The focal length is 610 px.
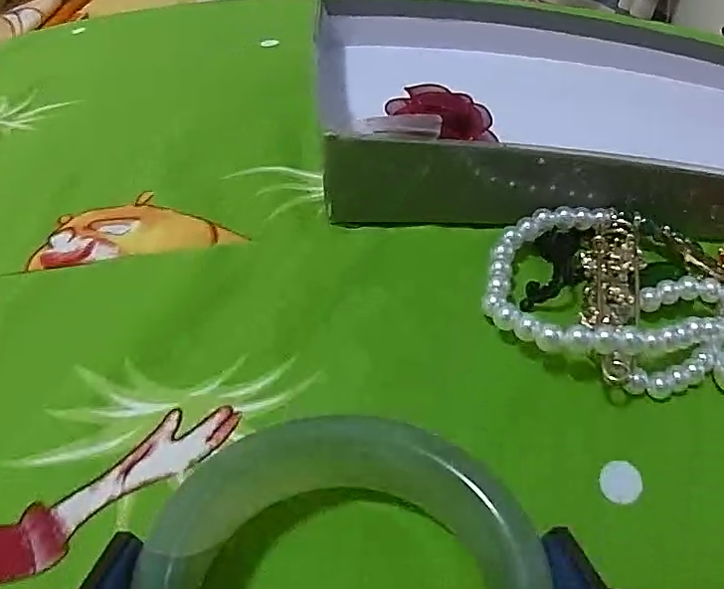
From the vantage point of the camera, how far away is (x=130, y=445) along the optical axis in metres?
0.141

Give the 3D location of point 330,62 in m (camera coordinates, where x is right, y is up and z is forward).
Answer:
(-0.013, 0.107, 0.266)

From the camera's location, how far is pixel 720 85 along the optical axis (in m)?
0.336

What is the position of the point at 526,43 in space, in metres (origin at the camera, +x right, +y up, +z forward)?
(0.094, 0.146, 0.324)

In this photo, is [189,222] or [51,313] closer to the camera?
[51,313]

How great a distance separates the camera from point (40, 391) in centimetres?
15.0

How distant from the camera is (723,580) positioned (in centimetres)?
11.9

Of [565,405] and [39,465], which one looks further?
[565,405]

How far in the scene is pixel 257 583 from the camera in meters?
0.118

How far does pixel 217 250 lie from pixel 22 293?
66 millimetres

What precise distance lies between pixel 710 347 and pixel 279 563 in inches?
5.39

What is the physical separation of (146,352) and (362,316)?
0.061 metres

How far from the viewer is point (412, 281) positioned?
0.611 ft

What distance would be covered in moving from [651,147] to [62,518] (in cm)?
27.8

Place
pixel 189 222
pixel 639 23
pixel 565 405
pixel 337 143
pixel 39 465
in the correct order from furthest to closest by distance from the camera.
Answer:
pixel 639 23, pixel 189 222, pixel 337 143, pixel 565 405, pixel 39 465

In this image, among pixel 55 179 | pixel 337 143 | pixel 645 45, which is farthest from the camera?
pixel 645 45

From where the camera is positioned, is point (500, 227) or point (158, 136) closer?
point (500, 227)

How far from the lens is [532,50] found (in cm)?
32.7

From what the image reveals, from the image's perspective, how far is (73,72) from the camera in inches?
12.16

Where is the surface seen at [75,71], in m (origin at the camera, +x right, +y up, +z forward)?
(-0.162, 0.134, 0.311)

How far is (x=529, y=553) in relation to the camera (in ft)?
0.317

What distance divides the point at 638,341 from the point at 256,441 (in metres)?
0.104

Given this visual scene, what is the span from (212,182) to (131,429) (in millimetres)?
107
